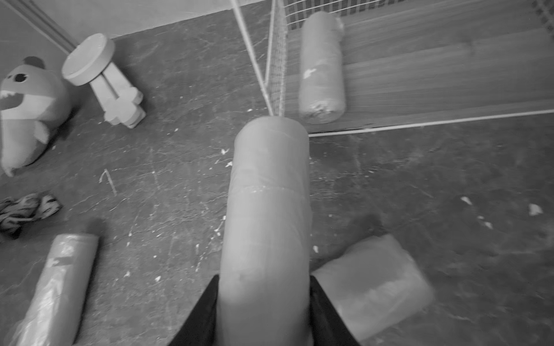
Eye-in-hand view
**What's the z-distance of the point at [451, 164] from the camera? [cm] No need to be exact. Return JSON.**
{"value_cm": 20}

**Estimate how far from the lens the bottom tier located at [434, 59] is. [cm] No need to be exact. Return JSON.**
{"value_cm": 24}

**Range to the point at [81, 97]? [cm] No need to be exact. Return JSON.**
{"value_cm": 48}

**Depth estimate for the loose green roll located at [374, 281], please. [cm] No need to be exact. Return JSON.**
{"value_cm": 15}

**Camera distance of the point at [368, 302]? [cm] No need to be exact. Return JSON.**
{"value_cm": 15}

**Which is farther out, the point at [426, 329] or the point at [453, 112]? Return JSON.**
{"value": "point at [453, 112]"}

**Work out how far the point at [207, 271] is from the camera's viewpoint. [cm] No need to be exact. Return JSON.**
{"value_cm": 24}

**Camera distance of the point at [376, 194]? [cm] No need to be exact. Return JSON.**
{"value_cm": 21}

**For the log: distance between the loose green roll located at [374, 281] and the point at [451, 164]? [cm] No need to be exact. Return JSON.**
{"value_cm": 15}

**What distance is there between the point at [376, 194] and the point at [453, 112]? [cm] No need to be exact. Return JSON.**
{"value_cm": 12}

